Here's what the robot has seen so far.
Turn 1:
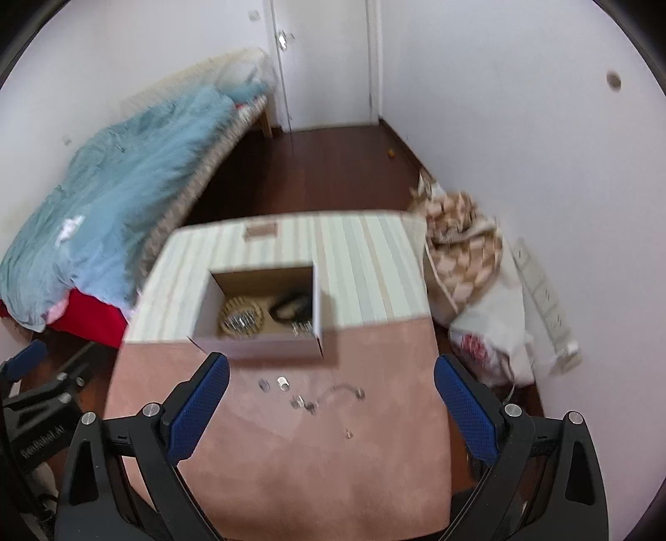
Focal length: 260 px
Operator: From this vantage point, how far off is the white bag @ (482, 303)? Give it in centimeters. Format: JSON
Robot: {"value_cm": 70.6}
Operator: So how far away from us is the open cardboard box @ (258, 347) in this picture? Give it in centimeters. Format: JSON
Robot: {"value_cm": 32.6}
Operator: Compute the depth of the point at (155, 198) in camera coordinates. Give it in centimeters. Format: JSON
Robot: {"value_cm": 55.3}
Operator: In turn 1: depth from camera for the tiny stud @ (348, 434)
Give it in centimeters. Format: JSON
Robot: {"value_cm": 28.7}
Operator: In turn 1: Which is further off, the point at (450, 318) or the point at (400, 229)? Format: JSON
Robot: {"value": "point at (450, 318)"}
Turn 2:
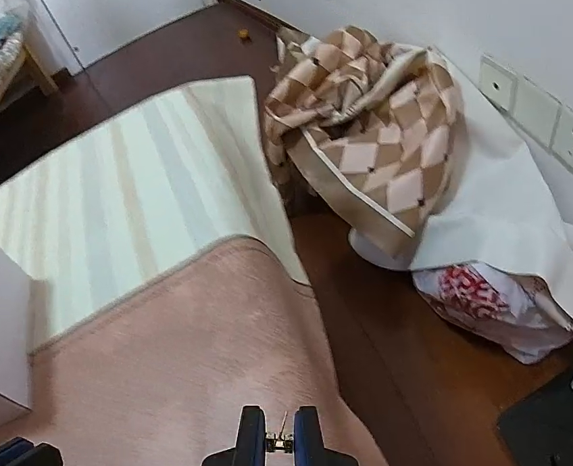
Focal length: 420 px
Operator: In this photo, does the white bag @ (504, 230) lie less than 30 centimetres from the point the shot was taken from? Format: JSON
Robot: {"value": false}
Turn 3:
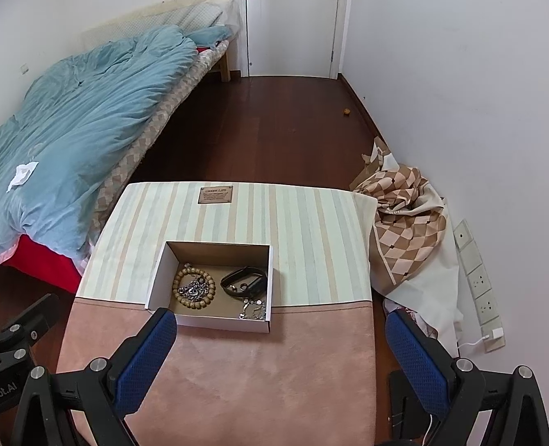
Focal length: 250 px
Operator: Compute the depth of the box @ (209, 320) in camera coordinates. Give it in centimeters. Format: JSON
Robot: {"value_cm": 32.4}
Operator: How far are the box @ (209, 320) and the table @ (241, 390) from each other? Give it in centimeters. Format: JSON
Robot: {"value_cm": 11.8}
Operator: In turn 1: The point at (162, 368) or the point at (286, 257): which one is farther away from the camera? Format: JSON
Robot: {"value": "point at (286, 257)"}
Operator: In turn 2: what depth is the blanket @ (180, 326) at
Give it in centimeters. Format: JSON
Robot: {"value_cm": 22.6}
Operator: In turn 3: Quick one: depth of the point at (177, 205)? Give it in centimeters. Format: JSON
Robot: {"value_cm": 53.0}
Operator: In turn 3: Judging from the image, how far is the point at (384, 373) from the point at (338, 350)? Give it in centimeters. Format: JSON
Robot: {"value_cm": 51.2}
